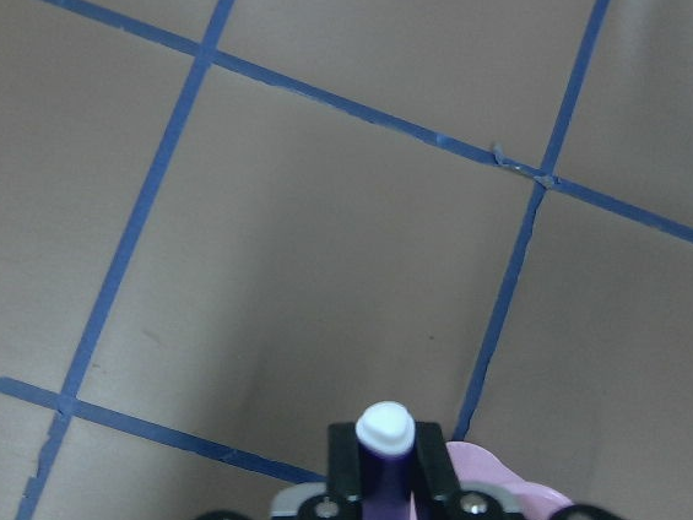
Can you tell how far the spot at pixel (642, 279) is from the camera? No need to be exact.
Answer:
~40 centimeters
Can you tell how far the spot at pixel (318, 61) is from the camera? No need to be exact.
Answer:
~38 centimeters
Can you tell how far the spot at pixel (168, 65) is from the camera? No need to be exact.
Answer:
~37 centimeters
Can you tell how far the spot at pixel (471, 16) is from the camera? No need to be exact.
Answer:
~40 centimeters
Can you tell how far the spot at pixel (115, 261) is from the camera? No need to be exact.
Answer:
~35 centimeters
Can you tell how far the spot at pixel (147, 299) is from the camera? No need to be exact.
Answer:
~36 centimeters
